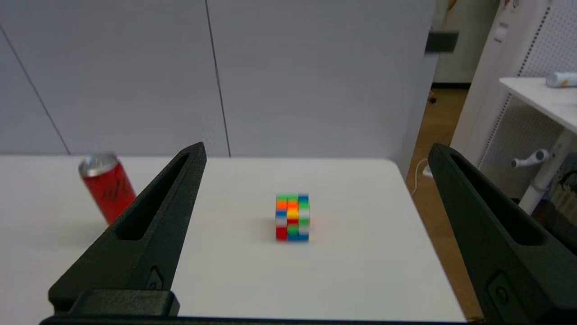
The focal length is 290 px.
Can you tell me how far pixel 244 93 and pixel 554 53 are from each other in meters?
1.387

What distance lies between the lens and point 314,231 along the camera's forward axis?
0.538 m

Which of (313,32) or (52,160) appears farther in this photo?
(52,160)

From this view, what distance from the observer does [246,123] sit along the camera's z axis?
66.8cm

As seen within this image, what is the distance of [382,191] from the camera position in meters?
0.625

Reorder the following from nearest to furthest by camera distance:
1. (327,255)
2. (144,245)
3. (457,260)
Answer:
(144,245), (327,255), (457,260)

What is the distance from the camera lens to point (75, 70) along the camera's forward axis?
61.2cm

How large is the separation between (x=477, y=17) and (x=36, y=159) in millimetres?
3214

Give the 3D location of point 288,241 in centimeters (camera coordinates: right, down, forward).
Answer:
(-0.1, 13.7, 51.9)

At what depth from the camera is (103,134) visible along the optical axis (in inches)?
27.57

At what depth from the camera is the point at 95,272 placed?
0.068 meters

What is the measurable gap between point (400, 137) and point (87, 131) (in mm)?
745

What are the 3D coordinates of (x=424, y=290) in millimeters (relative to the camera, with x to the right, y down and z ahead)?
(205, 191, 439)

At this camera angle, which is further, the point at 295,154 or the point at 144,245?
the point at 295,154

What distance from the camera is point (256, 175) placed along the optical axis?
0.675m

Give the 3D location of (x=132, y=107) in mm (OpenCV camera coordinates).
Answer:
(-355, -128, 656)

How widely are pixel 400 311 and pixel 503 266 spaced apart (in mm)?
395

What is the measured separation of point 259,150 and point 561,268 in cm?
65.7

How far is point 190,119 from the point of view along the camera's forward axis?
66.4cm

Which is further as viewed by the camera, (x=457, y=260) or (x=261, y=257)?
(x=457, y=260)

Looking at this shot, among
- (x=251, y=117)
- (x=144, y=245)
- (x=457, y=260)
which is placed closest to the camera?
(x=144, y=245)

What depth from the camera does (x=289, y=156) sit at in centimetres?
71.9

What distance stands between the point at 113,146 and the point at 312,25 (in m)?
0.554
